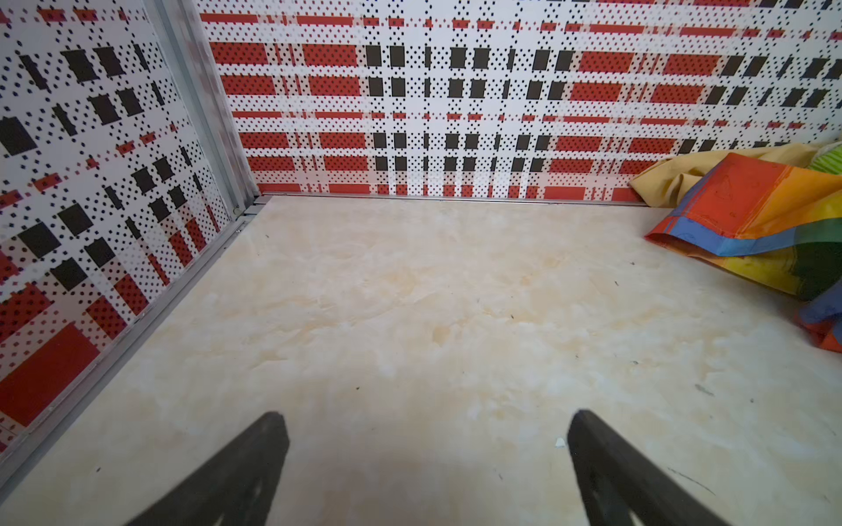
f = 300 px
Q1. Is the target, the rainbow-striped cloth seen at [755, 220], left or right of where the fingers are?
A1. right

